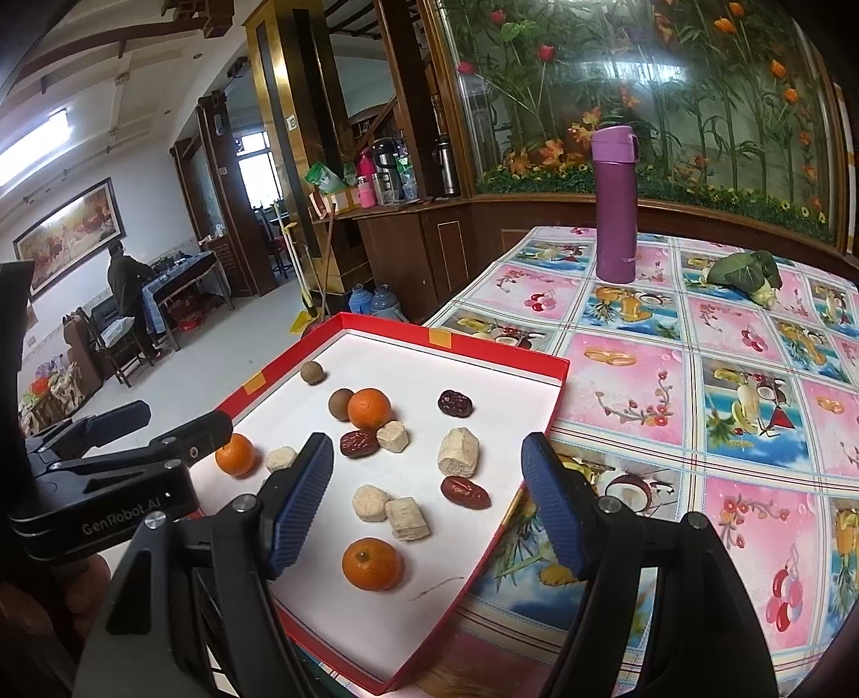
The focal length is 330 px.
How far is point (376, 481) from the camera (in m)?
0.216
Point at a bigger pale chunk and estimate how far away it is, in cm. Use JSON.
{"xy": [458, 452], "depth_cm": 20.2}
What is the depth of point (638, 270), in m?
0.436
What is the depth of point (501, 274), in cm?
47.6
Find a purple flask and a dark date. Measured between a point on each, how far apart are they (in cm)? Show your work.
Purple flask: at (615, 204), depth ≈ 35.6 cm
Dark date: at (454, 403), depth ≈ 25.2 cm
Gap in the image plane ≈ 33.2 cm
Depth gap = 35.6 − 25.2 = 10.4 cm
Total distance = √(gap in the image plane² + depth gap²) = √(33.2² + 10.4²) = 34.8 cm
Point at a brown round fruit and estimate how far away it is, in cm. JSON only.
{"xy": [339, 403], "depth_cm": 25.9}
